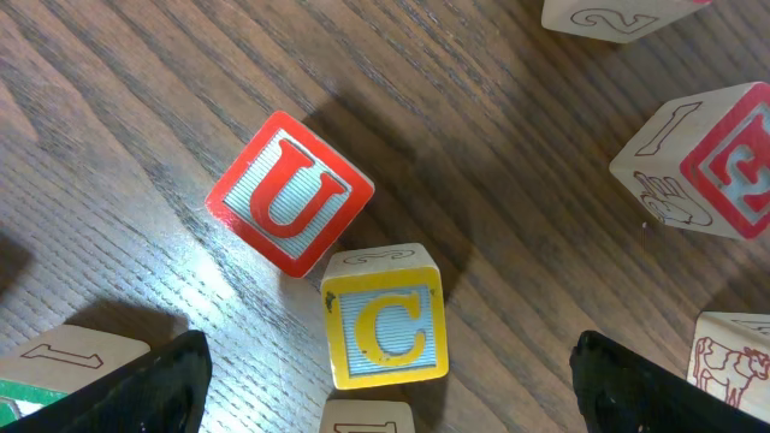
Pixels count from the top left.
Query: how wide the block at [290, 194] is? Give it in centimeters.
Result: 2.9 centimeters.
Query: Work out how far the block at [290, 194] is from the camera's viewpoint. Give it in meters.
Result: 0.093 meters.
